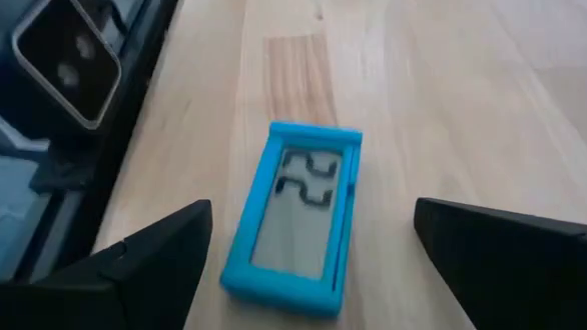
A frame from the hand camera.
I want to know how far the point at (124, 132) is from the camera. No need to be exact. Spell it out.
Answer: fifteen centimetres
need distance the point at (124, 132) to the flat teal rectangle seen at (299, 215)
No need to be exact. Spell it out.
Answer: ten centimetres
Does the gap between the lens and the point at (313, 114) exceed 6 centimetres? (Y/N)
Answer: Y
Identify whichever of the point at (527, 9) and the point at (403, 284) lies farther from the camera.
Answer: the point at (527, 9)
